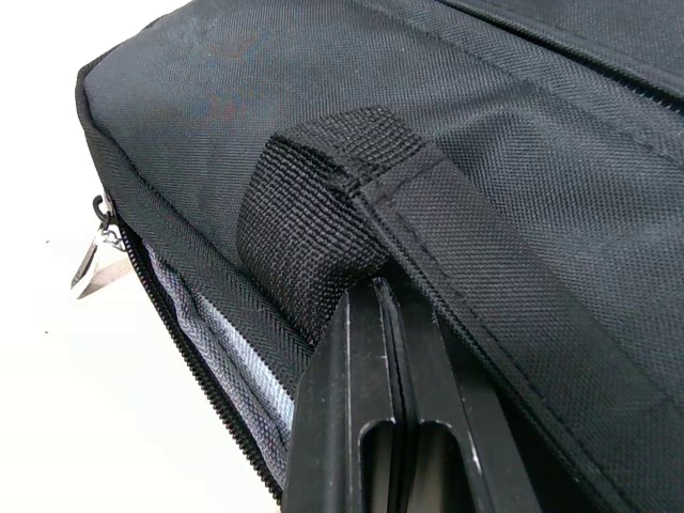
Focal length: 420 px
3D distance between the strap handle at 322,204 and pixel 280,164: 1.5 centimetres
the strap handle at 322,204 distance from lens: 8.4 centimetres
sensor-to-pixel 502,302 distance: 7.0 centimetres
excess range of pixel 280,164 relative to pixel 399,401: 2.8 centimetres
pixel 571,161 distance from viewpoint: 9.1 centimetres
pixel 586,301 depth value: 8.0 centimetres
